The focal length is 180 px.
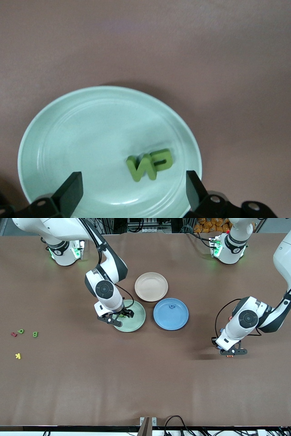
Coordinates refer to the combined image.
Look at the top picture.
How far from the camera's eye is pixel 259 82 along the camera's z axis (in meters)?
0.20

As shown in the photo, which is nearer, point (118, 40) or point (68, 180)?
point (68, 180)

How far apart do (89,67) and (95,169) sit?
12.1 cm

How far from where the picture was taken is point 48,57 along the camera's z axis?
0.19 m

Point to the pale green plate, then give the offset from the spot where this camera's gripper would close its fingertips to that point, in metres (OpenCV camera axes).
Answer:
(68, 131), offset (-0.078, -0.034, 0.035)

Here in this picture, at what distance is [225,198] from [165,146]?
0.10m

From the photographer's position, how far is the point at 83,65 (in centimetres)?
19.0

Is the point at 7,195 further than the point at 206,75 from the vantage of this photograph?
Yes

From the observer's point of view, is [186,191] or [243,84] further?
[243,84]

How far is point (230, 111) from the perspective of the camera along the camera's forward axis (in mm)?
206

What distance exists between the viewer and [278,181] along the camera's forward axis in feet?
0.76

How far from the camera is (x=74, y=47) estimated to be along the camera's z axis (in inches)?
7.29

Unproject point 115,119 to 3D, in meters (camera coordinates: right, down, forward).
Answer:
(-0.035, 0.011, 0.196)

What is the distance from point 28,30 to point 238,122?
25.3cm

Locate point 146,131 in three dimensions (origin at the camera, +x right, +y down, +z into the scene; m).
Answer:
(0.001, 0.025, 0.200)

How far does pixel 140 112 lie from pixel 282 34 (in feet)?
0.56

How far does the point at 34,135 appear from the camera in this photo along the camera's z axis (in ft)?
0.61

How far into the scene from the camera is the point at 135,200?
0.23 meters
